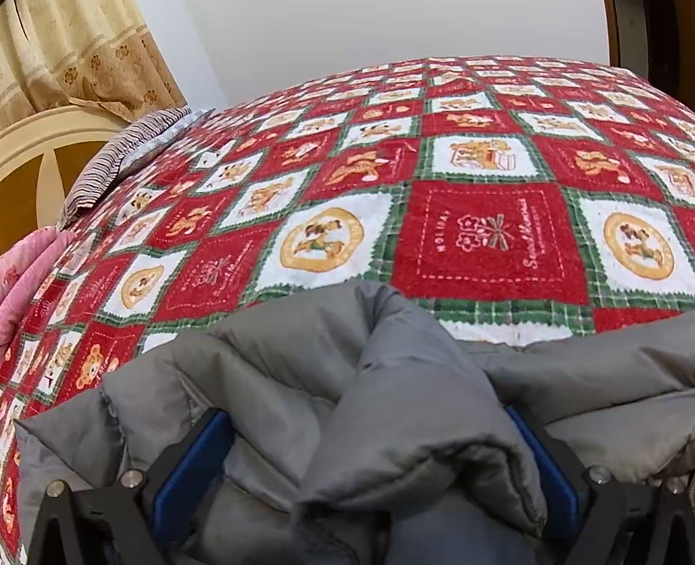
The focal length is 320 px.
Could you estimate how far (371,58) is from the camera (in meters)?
1.486

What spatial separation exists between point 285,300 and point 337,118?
14.34 inches

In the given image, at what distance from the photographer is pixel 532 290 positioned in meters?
0.120

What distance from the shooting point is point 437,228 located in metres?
0.161

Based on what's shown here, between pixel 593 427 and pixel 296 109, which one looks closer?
pixel 593 427

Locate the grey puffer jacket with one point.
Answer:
[371, 431]

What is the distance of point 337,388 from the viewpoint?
0.093 m

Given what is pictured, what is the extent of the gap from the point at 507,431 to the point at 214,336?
10.1 centimetres

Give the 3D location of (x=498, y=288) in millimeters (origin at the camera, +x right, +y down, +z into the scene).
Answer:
(64, 1, 126)

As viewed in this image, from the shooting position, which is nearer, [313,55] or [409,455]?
[409,455]

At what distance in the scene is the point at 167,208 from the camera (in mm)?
354

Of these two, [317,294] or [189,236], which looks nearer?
[317,294]

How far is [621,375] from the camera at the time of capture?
73 millimetres

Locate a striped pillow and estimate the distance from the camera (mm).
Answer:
(121, 155), 811 mm

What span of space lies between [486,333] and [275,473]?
0.300ft

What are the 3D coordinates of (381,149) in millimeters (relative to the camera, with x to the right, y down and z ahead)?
(28, -115, 259)

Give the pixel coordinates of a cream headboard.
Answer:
(22,170)

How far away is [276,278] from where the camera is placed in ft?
0.568

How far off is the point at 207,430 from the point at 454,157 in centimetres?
22.4

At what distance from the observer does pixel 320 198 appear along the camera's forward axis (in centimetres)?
22.2
